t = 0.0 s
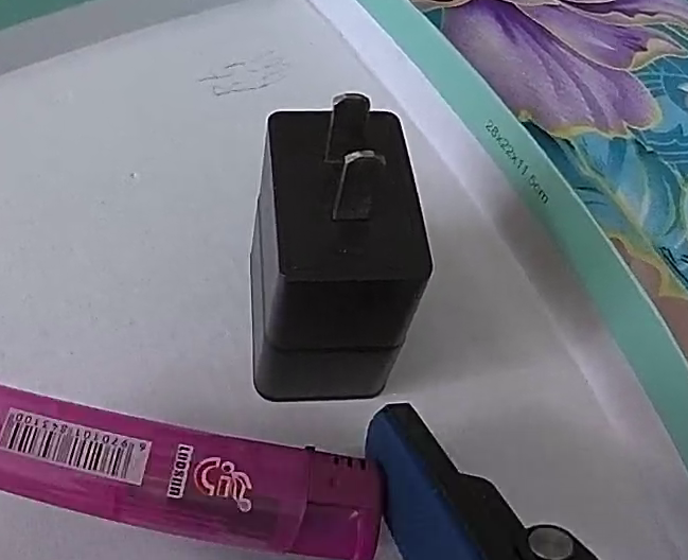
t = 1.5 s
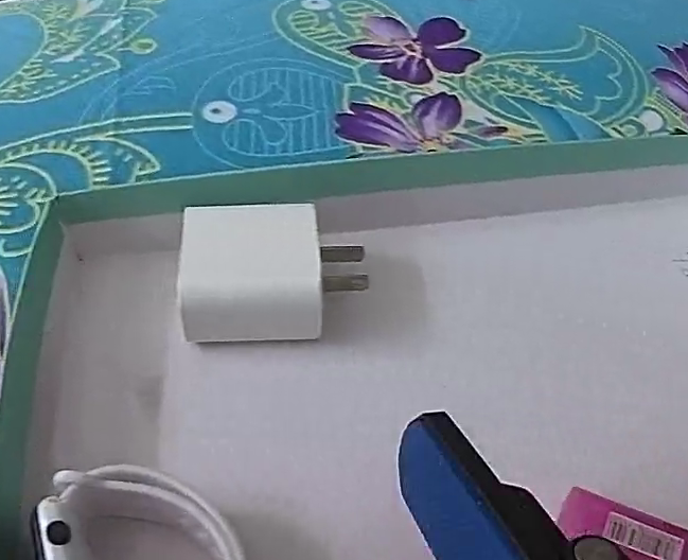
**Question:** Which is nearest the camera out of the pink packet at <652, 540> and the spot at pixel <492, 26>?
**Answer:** pink packet at <652, 540>

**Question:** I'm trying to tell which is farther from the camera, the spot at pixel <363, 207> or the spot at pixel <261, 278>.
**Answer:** spot at pixel <363, 207>

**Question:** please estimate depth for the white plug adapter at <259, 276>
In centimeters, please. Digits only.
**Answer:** 18.6

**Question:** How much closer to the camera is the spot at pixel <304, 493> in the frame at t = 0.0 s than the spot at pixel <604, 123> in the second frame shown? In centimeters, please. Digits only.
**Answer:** 18.1

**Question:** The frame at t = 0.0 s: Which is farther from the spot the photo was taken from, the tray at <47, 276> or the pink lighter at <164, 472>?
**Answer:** tray

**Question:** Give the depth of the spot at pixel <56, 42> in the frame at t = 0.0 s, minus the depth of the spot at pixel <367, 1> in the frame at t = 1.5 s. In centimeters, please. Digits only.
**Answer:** -14.9

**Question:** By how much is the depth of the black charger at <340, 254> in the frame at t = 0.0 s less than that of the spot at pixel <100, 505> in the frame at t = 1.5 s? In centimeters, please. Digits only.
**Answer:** 4.7

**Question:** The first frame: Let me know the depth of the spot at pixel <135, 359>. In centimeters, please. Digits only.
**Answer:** 14.4

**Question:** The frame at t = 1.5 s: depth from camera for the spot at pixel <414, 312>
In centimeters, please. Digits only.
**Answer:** 21.3

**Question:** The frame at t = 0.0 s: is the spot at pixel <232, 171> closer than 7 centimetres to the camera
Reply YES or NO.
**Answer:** NO.

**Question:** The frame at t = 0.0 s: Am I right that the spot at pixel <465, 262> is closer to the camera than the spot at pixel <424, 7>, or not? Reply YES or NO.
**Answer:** YES.

